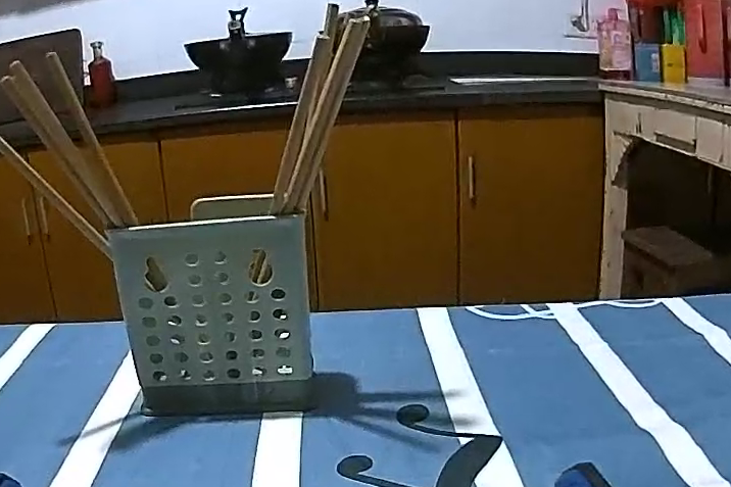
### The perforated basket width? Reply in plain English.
To fit around the perforated basket, the fingers should spread 12.9 cm.

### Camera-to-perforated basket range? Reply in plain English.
Relative to the camera, the perforated basket sits at a depth of 42.0 cm.

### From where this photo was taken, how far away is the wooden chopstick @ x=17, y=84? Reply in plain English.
From where the picture was taken, the wooden chopstick @ x=17, y=84 is about 34.5 cm away.

